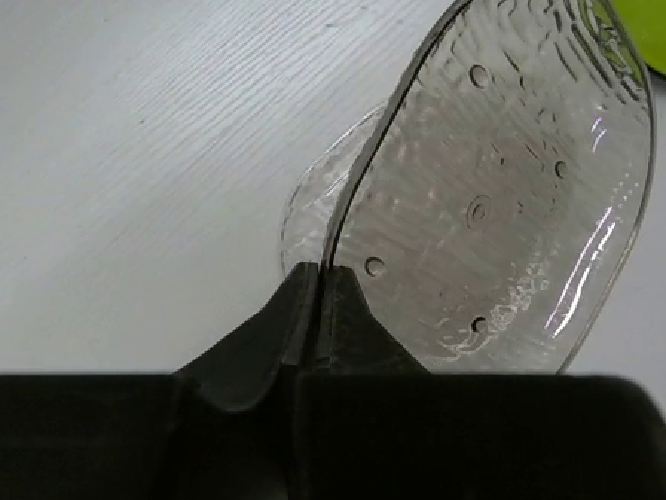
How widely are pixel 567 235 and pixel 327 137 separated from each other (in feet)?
0.429

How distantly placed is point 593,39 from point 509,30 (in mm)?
34

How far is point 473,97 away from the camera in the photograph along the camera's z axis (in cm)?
16.1

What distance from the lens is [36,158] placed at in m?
0.283

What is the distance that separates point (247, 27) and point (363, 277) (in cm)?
17.2

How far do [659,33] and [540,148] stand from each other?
0.150 m

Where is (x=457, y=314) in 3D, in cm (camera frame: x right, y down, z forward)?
(4.0, 2.1, 18.9)

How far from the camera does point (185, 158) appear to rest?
0.941 ft

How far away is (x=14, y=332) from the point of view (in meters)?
0.298

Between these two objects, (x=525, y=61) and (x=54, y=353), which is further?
(x=54, y=353)

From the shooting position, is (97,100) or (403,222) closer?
(403,222)

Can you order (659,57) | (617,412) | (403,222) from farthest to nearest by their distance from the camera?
(659,57) > (403,222) > (617,412)

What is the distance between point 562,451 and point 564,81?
0.170 metres

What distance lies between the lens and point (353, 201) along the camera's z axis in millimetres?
148

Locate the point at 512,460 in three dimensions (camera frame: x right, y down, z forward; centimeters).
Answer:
(1.0, 1.1, 3.2)

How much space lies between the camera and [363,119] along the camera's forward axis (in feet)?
0.944

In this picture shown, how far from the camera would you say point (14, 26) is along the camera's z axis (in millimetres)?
272

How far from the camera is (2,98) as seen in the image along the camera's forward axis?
278 mm

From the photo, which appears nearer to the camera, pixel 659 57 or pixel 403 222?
pixel 403 222

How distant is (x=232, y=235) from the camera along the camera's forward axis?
294mm

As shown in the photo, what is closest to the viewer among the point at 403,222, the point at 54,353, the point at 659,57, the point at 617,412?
the point at 617,412

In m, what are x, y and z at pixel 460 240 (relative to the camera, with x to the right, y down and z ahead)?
(0.039, -0.003, 0.179)

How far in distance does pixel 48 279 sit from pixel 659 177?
1.045ft
